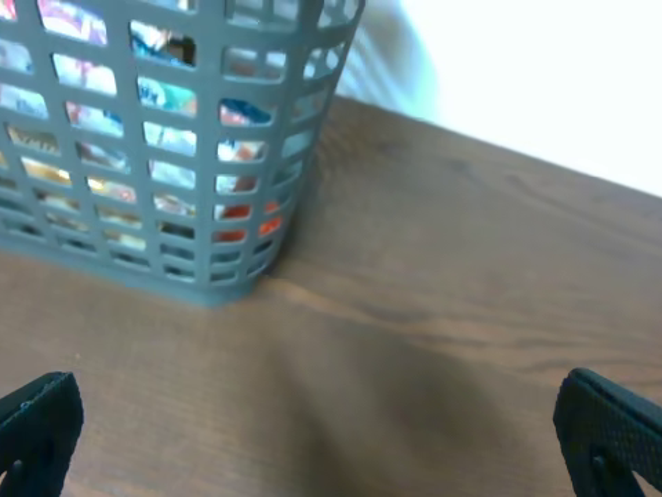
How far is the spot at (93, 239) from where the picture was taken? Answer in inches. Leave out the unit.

10.9

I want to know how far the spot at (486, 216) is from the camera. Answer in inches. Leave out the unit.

19.3

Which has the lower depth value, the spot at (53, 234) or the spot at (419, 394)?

spot at (53, 234)

